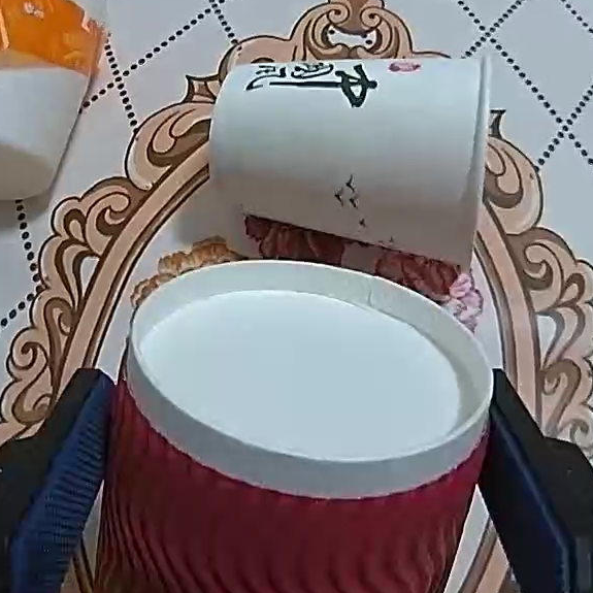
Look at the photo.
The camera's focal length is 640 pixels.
If the white printed cup near (x=354, y=154) were in the middle of the frame, which direction, right or left, would the camera turn to put the orange-and-white cup near (x=3, y=76) there instead?

left

In a photo editor, should I drag the orange-and-white cup near (x=3, y=76) left or right to bring it horizontally closer to the white printed cup near (x=354, y=154)?

right

If the camera's view of one object were obstructed by the other after lining them up, which would be getting obstructed, the white printed cup near (x=354, y=154) or the red ribbed paper cup near (x=282, y=587)?

the white printed cup

If the camera fired its flash, would the orange-and-white cup near (x=3, y=76) catch more of that light than the red ribbed paper cup near (x=282, y=587)?

no

